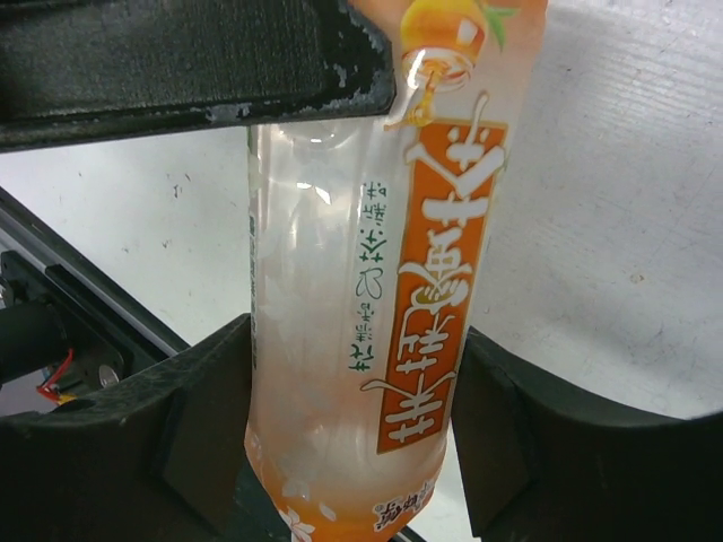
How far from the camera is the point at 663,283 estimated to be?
0.166 meters

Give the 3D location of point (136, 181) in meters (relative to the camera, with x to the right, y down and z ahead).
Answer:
(-0.160, -0.063, 0.317)

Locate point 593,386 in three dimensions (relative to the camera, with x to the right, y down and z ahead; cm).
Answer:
(10.0, 5.0, 18.8)

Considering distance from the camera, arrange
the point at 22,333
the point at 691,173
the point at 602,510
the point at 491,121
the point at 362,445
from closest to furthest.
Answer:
the point at 602,510 < the point at 491,121 < the point at 362,445 < the point at 691,173 < the point at 22,333

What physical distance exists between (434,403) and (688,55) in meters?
0.144

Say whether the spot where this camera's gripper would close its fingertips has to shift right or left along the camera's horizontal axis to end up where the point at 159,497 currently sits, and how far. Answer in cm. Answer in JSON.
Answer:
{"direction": "left", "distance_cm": 3.1}

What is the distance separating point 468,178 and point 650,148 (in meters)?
0.111

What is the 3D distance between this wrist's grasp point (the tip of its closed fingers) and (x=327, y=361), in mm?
47

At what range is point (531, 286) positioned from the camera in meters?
0.192

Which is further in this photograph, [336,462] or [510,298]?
[510,298]

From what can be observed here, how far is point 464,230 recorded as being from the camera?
9.3 cm

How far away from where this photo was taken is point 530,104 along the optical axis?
175 mm

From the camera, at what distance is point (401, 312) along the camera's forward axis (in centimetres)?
9.6

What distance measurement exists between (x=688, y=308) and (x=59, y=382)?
49.3cm

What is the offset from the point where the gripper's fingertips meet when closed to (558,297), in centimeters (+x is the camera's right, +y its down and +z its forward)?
(8.7, -0.7, 3.8)

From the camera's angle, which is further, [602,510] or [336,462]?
[336,462]

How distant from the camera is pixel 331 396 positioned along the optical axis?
0.106 metres

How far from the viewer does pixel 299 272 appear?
0.323 ft

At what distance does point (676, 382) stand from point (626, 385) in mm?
17

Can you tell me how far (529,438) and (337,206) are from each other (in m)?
0.055

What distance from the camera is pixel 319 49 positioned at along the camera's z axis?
0.073 m

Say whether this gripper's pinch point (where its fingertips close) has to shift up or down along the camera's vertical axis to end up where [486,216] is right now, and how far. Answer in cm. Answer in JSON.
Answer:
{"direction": "up", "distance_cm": 3.0}

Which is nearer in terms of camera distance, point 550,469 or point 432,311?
point 550,469

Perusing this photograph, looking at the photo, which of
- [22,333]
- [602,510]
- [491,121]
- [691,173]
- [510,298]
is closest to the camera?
[602,510]

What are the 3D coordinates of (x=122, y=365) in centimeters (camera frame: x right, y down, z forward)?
(-19.8, 8.0, 37.0)

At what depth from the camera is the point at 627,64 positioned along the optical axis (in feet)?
0.512
